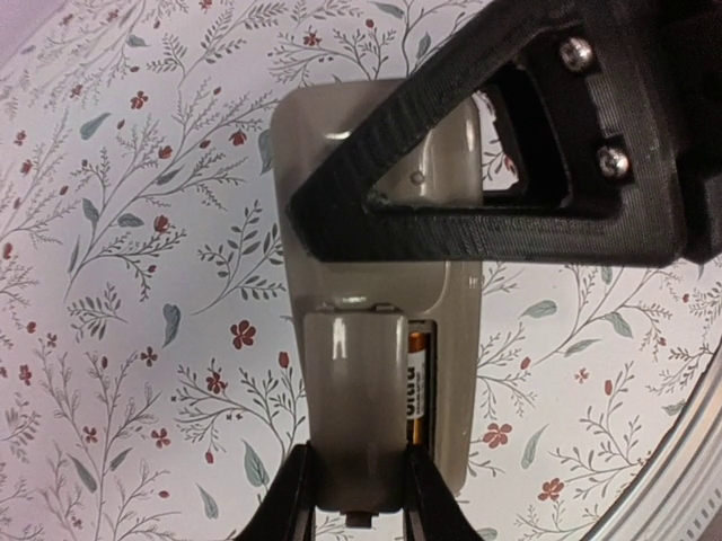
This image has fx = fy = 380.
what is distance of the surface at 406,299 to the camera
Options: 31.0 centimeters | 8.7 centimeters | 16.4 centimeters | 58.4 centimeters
8.7 centimeters
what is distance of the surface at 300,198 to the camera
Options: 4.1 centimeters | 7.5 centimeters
7.5 centimeters
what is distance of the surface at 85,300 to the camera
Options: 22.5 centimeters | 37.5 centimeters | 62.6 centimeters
22.5 centimeters
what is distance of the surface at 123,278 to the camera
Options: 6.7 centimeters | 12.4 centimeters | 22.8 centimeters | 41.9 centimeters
22.8 centimeters
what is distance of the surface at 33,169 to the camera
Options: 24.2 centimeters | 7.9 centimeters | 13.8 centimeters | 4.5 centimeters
24.2 centimeters
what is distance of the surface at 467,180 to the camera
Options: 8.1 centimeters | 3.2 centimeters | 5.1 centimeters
8.1 centimeters
